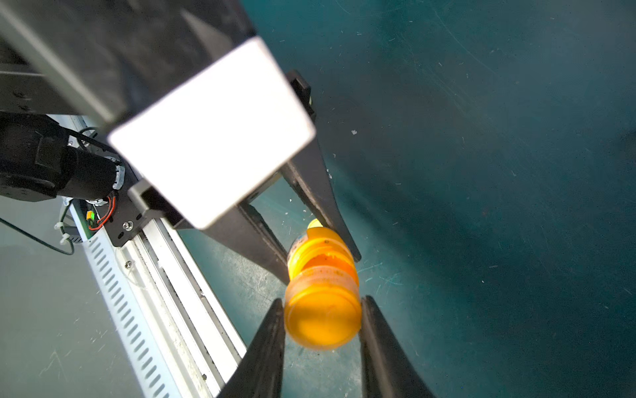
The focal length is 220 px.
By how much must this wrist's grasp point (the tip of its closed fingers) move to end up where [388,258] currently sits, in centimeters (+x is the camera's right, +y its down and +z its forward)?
(7.8, 2.4, 15.5)

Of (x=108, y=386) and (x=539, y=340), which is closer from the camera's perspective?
(x=539, y=340)

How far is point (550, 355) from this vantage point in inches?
8.05

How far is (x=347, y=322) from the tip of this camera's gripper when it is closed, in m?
0.013

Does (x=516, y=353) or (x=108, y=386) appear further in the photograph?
(x=108, y=386)

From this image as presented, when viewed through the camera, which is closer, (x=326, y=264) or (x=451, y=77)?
(x=326, y=264)

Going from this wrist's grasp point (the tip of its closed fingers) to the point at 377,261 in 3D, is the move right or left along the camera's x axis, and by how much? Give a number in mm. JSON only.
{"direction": "right", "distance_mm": 66}

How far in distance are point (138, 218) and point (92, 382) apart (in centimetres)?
19.5

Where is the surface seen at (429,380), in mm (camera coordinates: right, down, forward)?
(109, 176, 218)

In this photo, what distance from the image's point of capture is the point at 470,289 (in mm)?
229

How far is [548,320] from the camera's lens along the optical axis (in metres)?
0.210

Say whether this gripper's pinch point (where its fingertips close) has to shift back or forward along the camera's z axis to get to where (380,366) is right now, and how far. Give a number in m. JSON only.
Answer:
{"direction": "back", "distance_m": 0.031}

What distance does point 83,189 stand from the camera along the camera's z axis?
29.5 centimetres

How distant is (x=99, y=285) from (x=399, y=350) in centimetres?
42.7

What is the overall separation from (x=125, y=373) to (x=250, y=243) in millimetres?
325

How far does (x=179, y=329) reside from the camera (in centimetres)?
27.8

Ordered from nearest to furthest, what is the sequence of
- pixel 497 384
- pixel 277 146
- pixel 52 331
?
pixel 277 146
pixel 497 384
pixel 52 331

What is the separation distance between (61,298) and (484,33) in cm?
68.2

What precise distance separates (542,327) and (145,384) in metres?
0.436

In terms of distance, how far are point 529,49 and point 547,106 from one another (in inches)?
2.94

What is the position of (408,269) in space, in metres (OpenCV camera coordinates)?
(0.099, 0.084, 0.244)

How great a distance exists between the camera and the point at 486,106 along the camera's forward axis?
26.8cm

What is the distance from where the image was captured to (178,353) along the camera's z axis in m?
0.271

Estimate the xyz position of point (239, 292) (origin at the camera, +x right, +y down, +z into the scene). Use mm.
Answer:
(-98, 121, 275)

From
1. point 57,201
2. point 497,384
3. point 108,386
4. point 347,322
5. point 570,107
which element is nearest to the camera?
point 347,322

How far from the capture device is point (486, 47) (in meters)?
0.286

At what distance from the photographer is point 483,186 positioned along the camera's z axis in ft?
0.814
